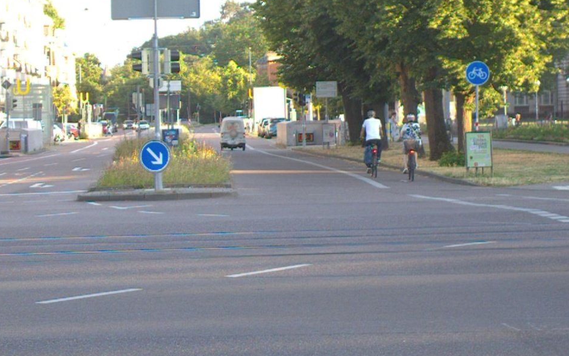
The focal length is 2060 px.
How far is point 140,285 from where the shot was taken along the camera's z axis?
19133 mm

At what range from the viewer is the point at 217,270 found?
20.4m

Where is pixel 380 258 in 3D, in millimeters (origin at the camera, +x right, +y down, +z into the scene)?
(1011, 851, 21935)

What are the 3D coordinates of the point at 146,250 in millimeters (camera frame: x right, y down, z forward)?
(-1609, 849, 24107)

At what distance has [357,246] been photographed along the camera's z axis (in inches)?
939

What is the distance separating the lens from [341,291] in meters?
18.4

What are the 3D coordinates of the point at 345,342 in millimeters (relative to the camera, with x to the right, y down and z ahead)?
(432, 1162, 14700)

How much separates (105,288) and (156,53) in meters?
27.4

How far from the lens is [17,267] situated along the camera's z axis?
71.2 ft

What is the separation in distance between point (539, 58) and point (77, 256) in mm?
38056

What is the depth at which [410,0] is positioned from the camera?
59562mm

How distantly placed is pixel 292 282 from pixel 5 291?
8.94 ft

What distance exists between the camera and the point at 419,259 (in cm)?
2165

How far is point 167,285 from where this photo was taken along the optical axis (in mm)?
19112

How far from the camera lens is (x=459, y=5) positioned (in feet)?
189
